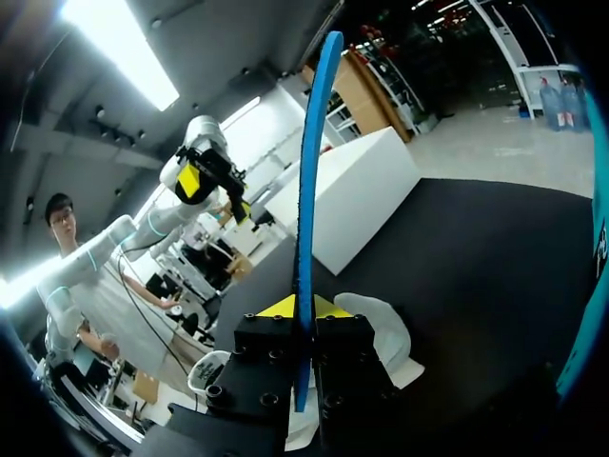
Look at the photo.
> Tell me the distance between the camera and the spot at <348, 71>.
8.1 ft
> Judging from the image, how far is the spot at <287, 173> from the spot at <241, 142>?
10.2 ft
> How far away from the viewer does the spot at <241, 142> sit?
13.6 ft
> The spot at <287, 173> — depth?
5.6 ft
